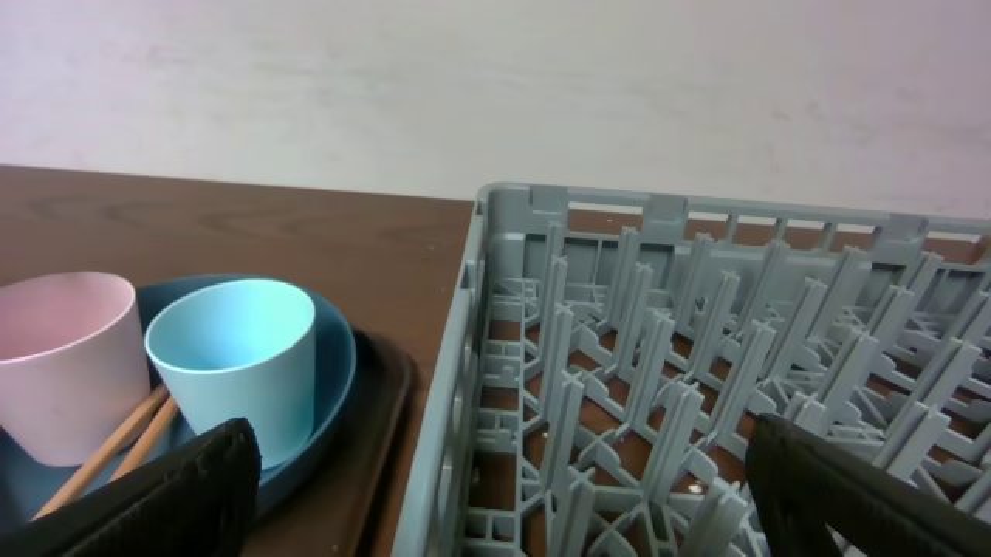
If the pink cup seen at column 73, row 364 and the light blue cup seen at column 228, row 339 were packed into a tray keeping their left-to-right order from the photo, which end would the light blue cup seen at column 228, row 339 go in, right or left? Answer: right
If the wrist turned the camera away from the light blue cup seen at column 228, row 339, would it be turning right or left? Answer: right
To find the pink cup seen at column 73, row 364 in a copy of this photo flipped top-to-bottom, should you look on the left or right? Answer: left
